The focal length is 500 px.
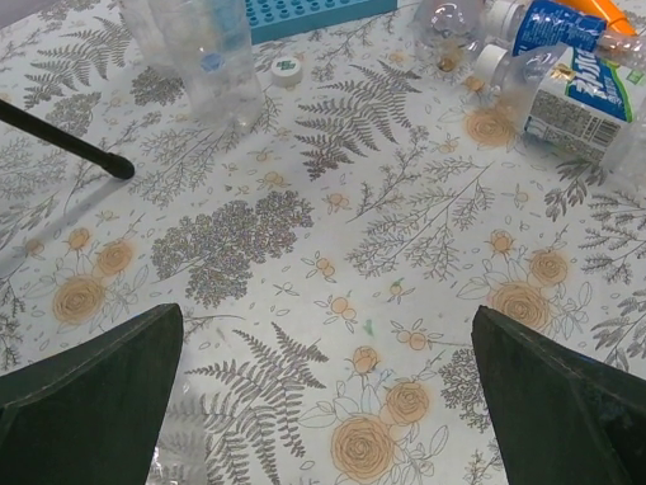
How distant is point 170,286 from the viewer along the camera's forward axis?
14.89 inches

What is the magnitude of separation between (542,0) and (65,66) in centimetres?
46.6

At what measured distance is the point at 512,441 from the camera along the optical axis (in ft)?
0.381

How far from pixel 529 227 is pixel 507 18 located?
0.199 m

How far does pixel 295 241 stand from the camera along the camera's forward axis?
1.283 ft

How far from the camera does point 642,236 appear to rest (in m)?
0.371

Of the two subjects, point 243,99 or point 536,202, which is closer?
point 536,202

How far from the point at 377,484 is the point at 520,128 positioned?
1.012 ft

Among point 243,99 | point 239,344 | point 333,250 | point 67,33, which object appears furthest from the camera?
point 67,33

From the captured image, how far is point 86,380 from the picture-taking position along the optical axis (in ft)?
0.307

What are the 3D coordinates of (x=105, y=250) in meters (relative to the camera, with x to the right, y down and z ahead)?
(-0.173, 0.007, 0.399)

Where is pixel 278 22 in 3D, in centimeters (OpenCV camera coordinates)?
(-4.4, -22.0, 50.5)

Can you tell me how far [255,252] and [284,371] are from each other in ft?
0.323

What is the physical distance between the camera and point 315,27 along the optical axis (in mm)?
521

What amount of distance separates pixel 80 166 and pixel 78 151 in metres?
0.068

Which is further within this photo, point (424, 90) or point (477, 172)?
point (424, 90)

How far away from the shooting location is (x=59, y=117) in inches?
18.99

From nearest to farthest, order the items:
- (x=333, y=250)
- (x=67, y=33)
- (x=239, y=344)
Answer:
1. (x=239, y=344)
2. (x=333, y=250)
3. (x=67, y=33)

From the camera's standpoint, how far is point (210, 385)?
1.104 ft

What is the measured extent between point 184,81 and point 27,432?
0.385 meters

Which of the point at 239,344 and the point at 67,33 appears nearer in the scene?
the point at 239,344

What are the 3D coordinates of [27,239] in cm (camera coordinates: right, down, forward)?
(-24.3, -0.3, 41.1)

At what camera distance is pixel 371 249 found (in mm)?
382
